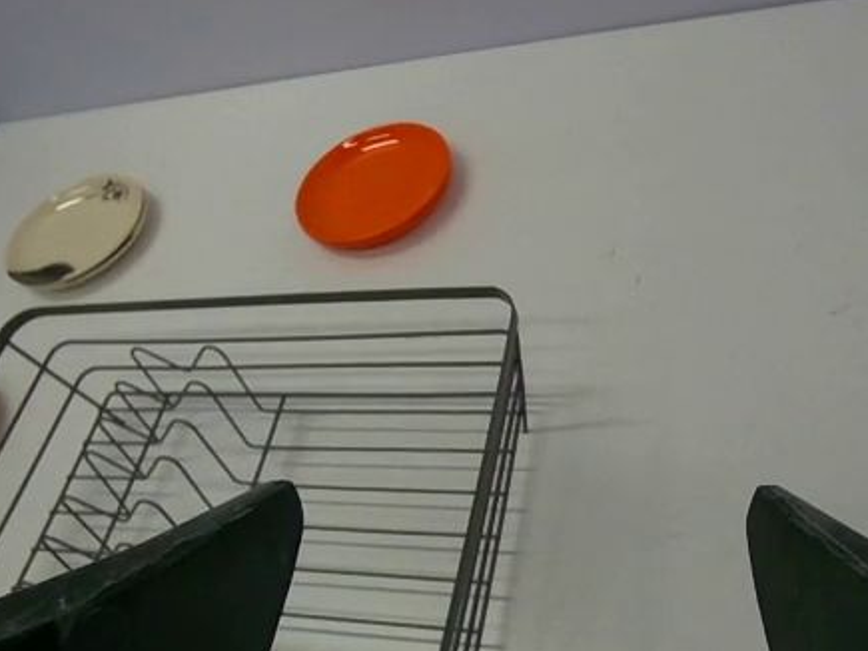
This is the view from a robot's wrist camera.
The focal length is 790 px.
**Are my fingertips within 0.2 m of the rack near <503, 388>?**
No.

